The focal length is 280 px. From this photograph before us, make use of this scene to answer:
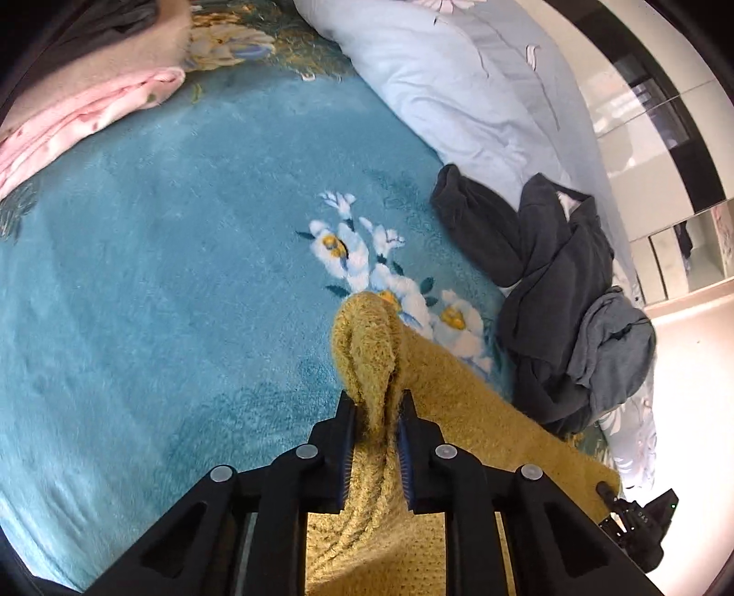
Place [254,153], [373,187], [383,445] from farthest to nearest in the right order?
[373,187] → [254,153] → [383,445]

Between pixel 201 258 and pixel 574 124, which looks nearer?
pixel 201 258

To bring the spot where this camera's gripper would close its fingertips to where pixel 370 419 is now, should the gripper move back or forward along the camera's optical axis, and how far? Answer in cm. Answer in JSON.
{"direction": "back", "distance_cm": 2.2}

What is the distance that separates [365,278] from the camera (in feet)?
0.77

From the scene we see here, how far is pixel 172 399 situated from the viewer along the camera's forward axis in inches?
5.65

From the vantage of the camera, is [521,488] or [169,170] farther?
[169,170]

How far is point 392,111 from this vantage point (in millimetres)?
316

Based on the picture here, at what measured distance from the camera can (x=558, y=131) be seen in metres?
0.49

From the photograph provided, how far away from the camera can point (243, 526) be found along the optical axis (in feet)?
0.19

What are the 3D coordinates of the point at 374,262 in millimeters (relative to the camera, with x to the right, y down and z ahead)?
(2, -54, 242)

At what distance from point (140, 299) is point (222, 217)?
0.09m

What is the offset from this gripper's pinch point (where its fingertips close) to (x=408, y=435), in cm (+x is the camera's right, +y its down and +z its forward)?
(1.2, 0.2, -4.3)

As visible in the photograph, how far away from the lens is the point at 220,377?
0.536 feet

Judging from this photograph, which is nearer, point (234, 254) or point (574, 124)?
point (234, 254)

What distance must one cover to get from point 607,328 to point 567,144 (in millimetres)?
615

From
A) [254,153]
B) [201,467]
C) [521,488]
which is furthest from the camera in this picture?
[254,153]

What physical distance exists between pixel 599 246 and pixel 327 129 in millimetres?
411

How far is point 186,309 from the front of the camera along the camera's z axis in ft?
0.53

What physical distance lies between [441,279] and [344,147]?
176mm

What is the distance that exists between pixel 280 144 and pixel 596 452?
71.7 cm

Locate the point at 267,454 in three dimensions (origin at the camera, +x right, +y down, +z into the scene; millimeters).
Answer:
(-70, 87, 164)

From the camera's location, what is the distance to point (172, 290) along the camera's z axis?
158mm

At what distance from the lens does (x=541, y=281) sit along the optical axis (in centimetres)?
28.2

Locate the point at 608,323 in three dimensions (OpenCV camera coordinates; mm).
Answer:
(283, 0, 252)

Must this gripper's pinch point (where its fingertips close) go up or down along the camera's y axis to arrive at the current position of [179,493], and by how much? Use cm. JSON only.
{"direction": "down", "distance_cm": 7.6}

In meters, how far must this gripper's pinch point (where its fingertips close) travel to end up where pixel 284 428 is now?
0.08

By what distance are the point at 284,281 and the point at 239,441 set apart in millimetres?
118
